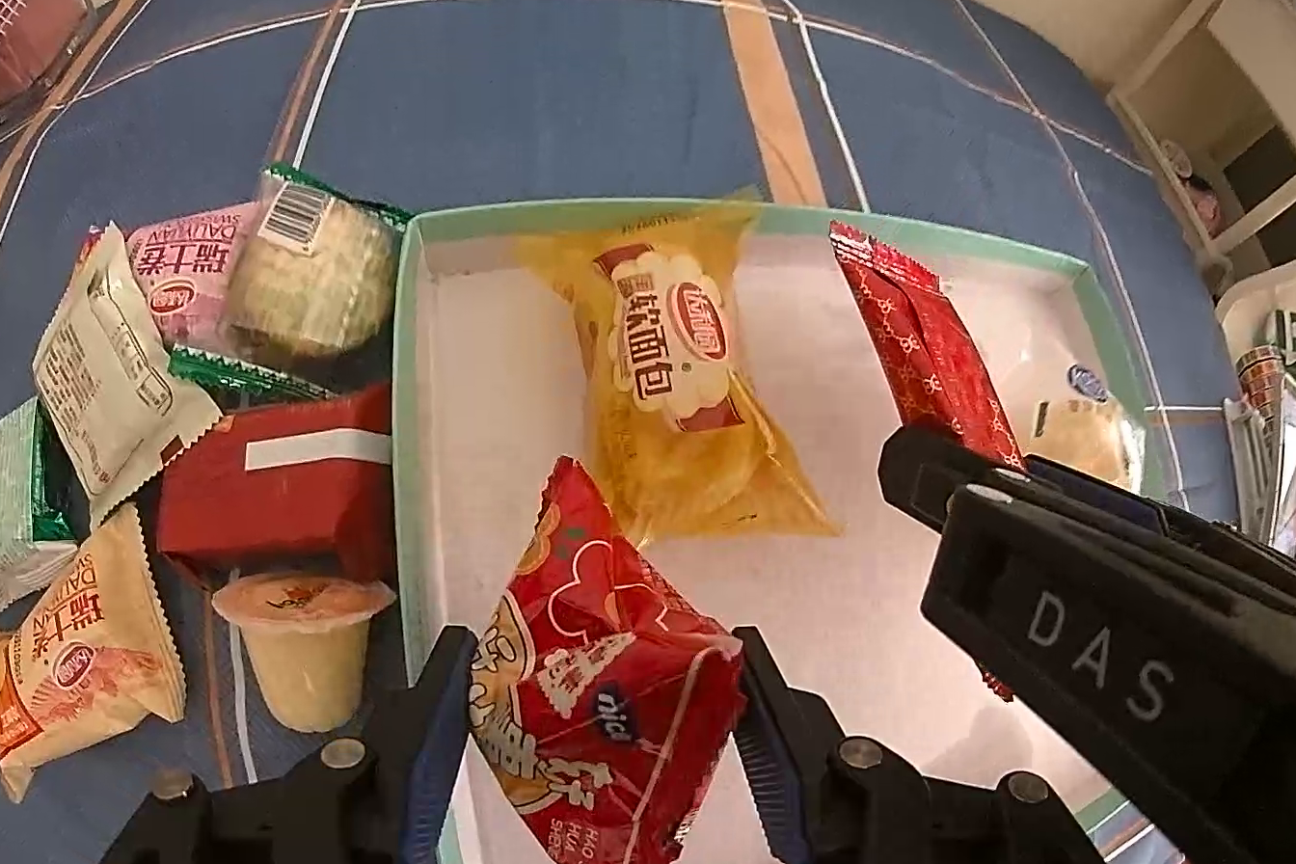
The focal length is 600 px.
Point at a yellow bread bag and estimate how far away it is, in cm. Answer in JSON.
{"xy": [687, 451], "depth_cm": 13.3}
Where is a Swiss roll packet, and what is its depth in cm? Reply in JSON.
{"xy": [124, 417], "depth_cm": 13.3}
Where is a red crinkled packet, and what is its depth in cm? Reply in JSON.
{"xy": [607, 700], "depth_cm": 8.6}
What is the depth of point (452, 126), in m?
0.201
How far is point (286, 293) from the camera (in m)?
0.147
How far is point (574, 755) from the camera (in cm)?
8.8
